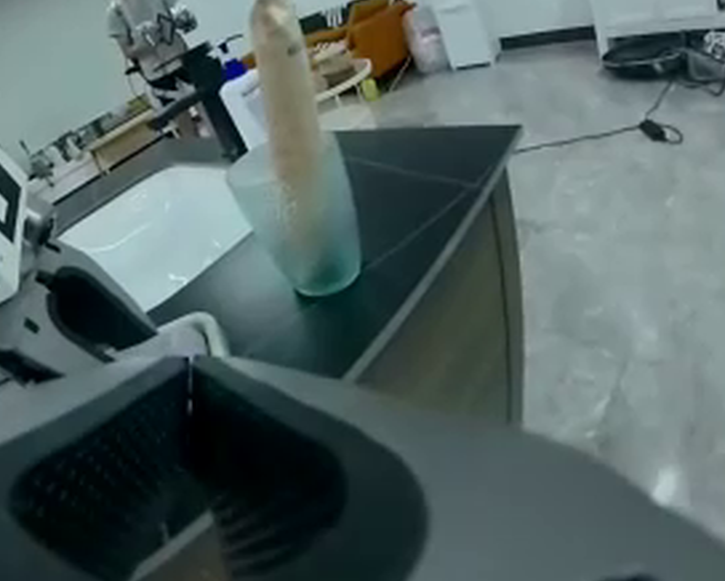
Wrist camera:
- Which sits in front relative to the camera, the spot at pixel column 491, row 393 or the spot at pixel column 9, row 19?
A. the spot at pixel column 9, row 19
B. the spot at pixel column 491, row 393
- B. the spot at pixel column 491, row 393
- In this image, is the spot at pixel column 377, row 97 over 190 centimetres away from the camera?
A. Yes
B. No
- A. Yes
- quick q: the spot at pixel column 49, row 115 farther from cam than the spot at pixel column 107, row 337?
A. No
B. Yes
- B. Yes
